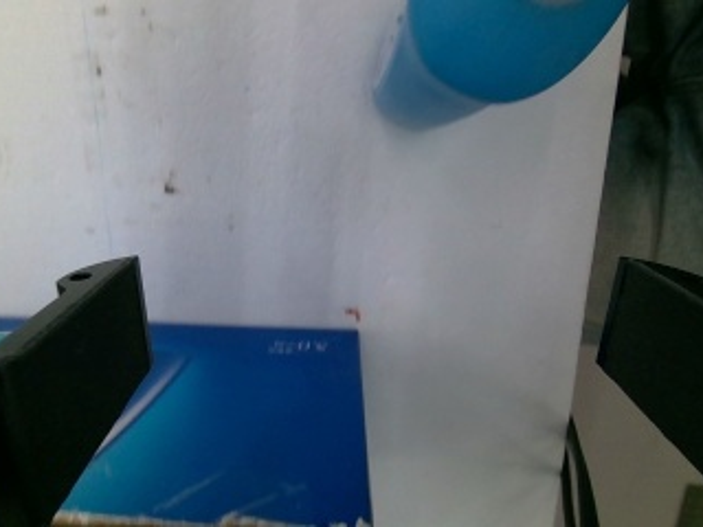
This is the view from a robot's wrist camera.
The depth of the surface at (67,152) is 0.27 m.
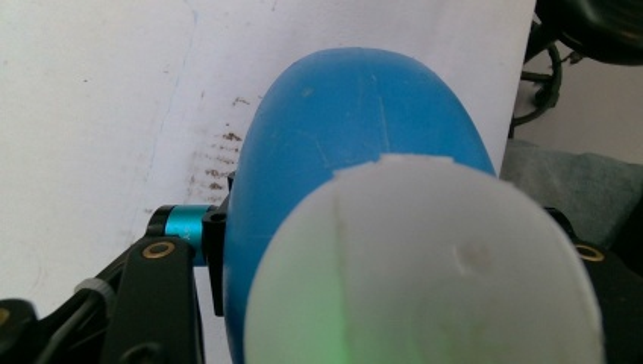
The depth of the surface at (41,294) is 0.27 m.
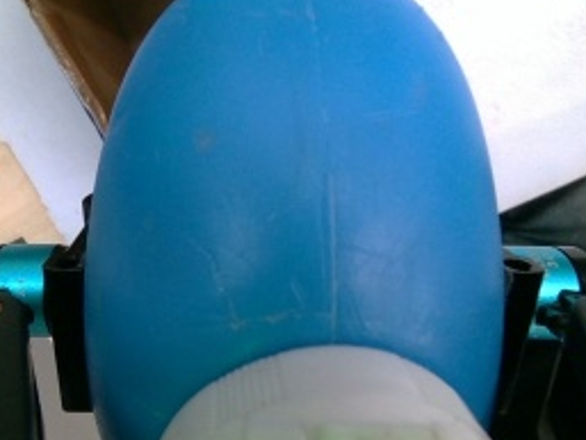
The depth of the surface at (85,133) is 0.37 m.
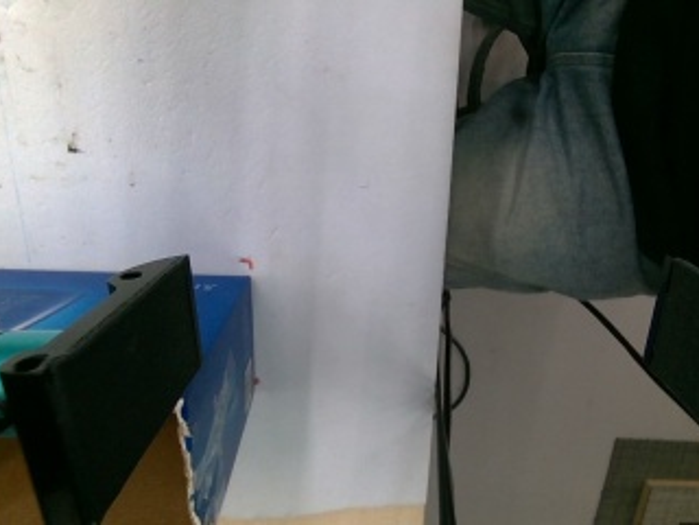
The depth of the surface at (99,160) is 0.33 m.
